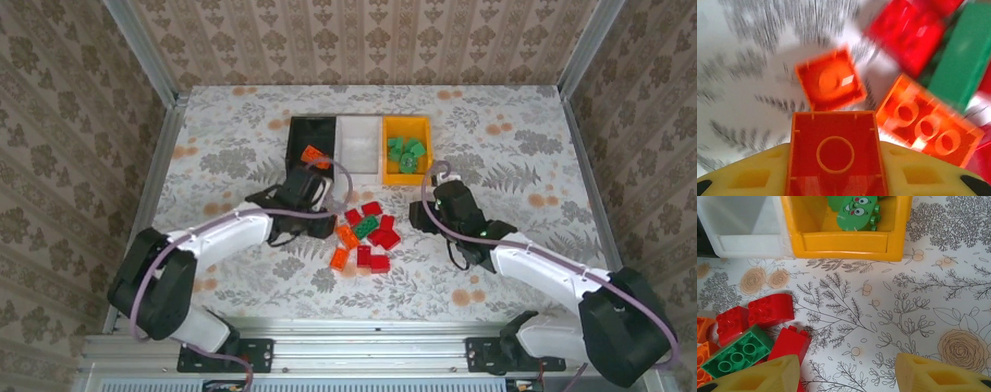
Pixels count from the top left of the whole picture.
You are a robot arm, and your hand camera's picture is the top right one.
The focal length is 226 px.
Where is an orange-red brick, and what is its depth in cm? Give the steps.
Pixel: (836, 154)
Endpoints: (790, 159), (880, 157)
Size in the image = sqrt((880 - 790)^2 + (159 - 157)^2) = 90 px
True size ≈ 3.0 cm
Depth = focal length * true size / size in the image = 226 * 3.0 / 90 = 7.5 cm
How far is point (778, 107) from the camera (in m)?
0.136
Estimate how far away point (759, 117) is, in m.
0.134
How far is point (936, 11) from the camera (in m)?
0.142
